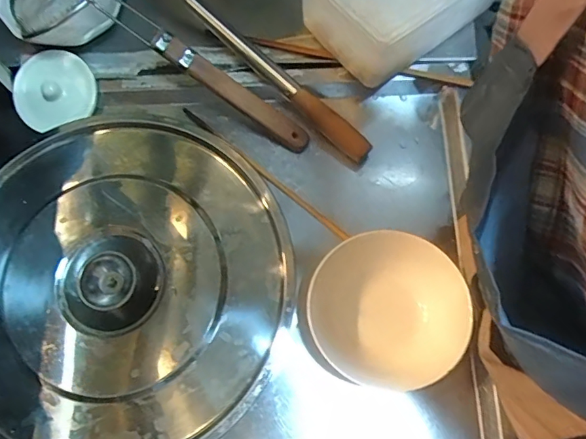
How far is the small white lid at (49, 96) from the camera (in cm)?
57.4
